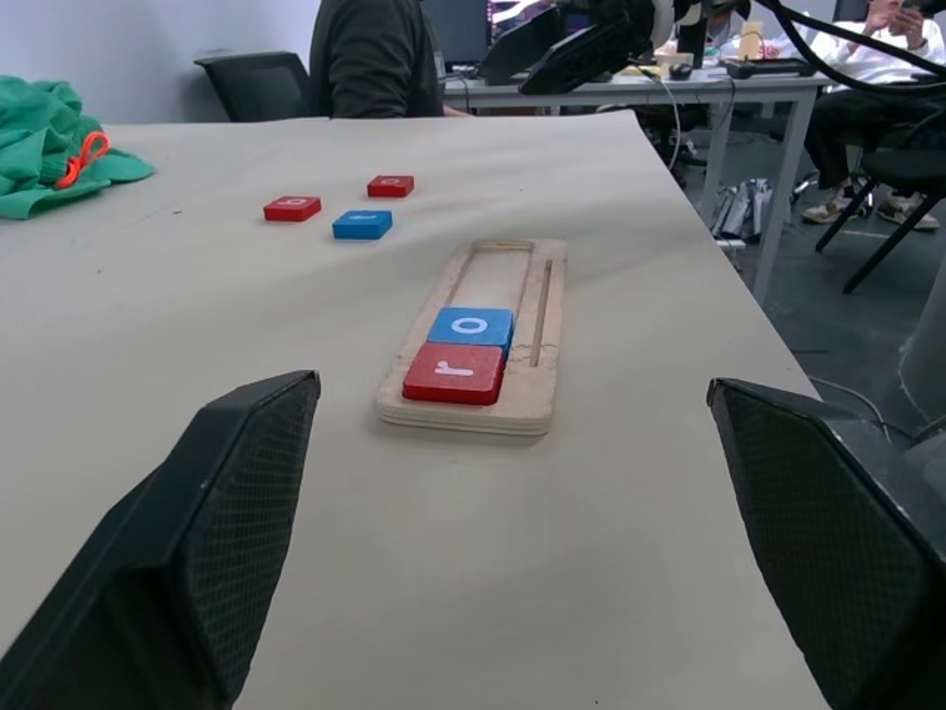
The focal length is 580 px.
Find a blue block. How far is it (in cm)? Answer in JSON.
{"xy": [356, 225], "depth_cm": 34.8}
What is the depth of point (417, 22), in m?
0.924
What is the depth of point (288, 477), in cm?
8.7
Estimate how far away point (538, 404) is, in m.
0.184
